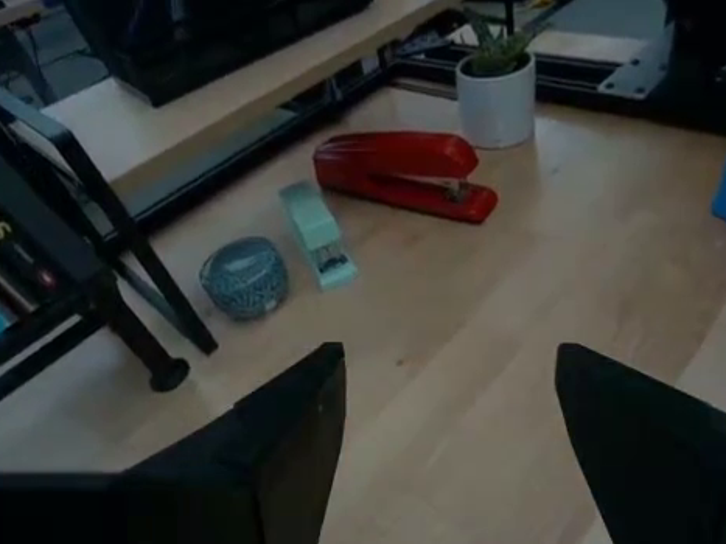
depth from camera for point 398,513
Answer: 26.3 centimeters
need distance point 426,177 to point 496,495
Answer: 27.5 centimeters
farther from camera: point 47,414 than point 412,440? True or false?
Answer: true
Find the distance between point 681,94 and the camera.
Answer: 44.2 centimeters
Tell me the distance from the viewpoint to point 426,177.
Answer: 44.5 centimeters
